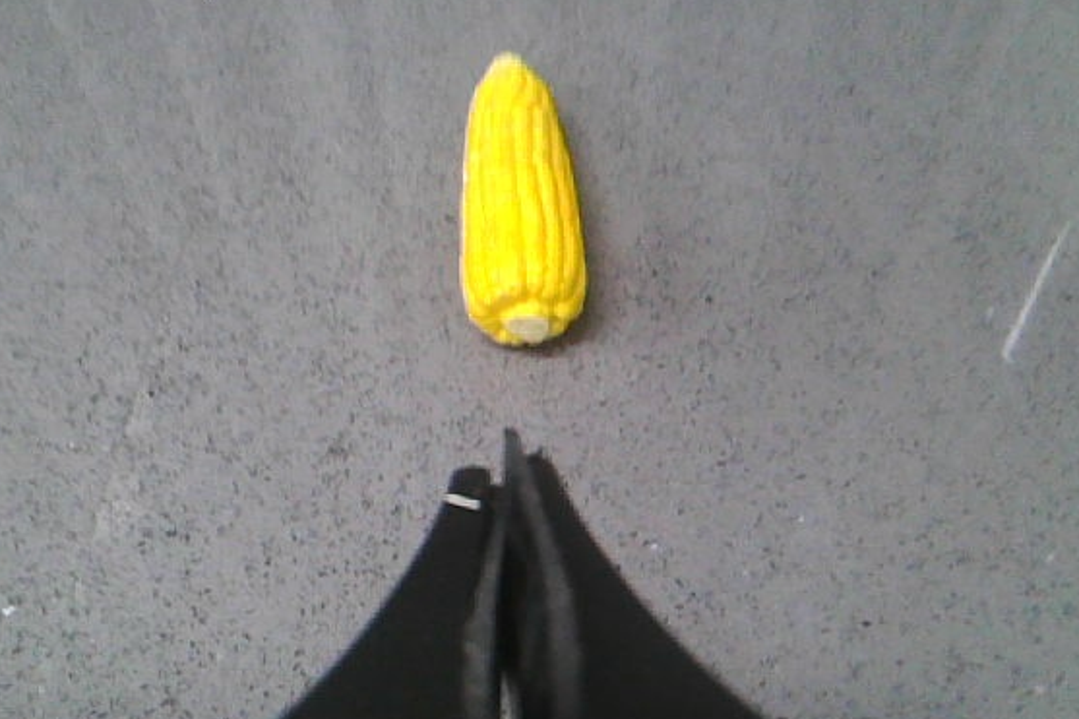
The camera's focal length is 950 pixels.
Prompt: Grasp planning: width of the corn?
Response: Approx. 4.9cm

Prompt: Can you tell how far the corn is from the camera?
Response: Approx. 37.4cm

